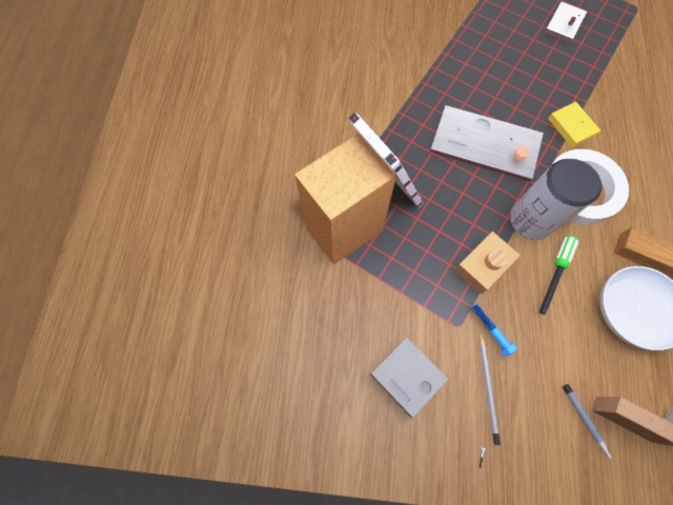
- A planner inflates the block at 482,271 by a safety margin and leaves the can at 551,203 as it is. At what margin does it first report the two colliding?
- 0.038 m.
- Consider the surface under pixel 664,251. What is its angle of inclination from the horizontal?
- 0°.
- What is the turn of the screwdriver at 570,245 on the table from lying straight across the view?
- 61°.
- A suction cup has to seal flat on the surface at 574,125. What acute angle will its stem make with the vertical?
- 1°.
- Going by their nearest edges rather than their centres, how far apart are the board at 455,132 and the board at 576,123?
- 0.030 m.
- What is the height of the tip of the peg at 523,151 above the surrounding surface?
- 0.011 m.
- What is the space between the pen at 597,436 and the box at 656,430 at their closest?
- 0.009 m.
